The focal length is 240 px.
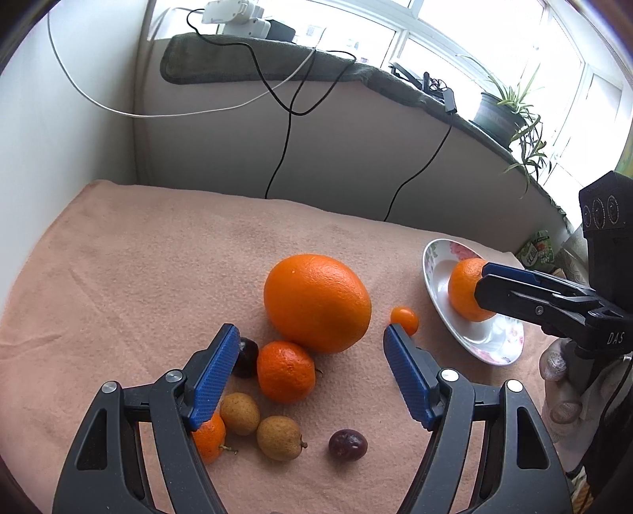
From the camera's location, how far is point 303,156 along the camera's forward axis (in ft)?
1.229

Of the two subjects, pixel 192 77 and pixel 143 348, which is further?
pixel 192 77

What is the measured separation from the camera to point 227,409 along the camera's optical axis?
0.113 m

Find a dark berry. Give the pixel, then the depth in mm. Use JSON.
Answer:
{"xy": [347, 445], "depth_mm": 115}

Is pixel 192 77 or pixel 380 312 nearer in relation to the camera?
pixel 380 312

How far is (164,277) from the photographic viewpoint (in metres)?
0.172

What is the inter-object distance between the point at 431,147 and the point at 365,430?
0.456 meters

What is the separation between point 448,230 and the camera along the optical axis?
0.555 metres

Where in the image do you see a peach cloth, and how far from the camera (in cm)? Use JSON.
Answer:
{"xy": [158, 257], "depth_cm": 18.2}

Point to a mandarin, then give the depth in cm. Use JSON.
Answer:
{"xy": [286, 372], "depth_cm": 12.5}

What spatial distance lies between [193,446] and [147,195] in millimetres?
272

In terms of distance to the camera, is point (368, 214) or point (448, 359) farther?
point (368, 214)

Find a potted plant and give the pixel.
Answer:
(503, 115)

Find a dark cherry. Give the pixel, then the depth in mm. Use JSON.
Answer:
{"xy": [245, 356], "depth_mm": 139}

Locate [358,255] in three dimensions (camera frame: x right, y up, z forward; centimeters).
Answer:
(5.0, 0.8, 25.9)

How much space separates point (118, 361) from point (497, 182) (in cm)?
73.5

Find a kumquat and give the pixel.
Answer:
(404, 320)

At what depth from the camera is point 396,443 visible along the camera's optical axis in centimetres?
13.3

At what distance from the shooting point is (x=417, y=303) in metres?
0.237

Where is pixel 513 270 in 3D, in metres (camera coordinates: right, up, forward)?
(0.180, -0.007, 0.162)

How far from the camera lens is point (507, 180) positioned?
0.449 m

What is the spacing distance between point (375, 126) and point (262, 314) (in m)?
0.345

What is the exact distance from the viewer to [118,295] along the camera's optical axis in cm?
14.7
